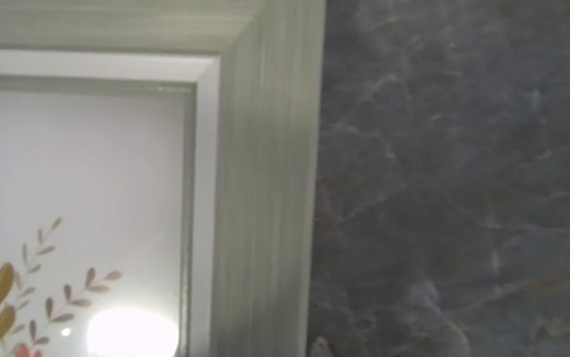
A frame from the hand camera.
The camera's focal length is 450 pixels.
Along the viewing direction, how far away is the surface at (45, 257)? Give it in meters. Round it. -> 0.10 m
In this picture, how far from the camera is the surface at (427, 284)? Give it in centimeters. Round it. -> 10 cm
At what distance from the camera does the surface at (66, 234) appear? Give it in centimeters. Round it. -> 9 cm
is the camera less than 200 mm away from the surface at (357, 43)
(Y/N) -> Y
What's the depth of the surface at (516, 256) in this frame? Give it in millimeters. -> 97 mm
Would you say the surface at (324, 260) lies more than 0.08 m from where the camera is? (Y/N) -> Y
